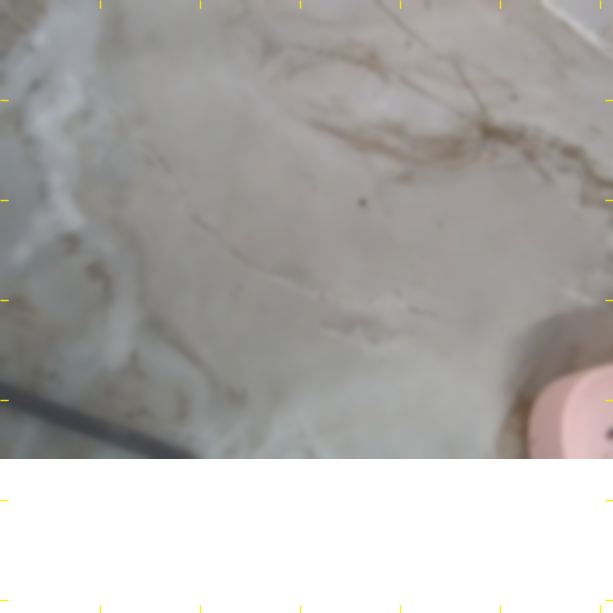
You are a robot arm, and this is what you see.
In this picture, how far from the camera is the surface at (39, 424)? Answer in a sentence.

Relative to the camera, the surface at (39, 424) sits at a depth of 0.191 m.

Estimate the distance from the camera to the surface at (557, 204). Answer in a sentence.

From the viewpoint of this photo, the surface at (557, 204) is 0.236 m away.

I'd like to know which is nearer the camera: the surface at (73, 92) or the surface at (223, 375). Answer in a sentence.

Looking at the surface at (73, 92) and the surface at (223, 375), what sits nearer the lens is the surface at (223, 375).

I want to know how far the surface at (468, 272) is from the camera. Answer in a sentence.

The camera's distance to the surface at (468, 272) comes out to 0.220 m.

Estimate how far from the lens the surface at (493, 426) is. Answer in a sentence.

The surface at (493, 426) sits 0.200 m from the camera.

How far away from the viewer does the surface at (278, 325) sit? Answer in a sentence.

The camera sees the surface at (278, 325) at a depth of 0.207 m.

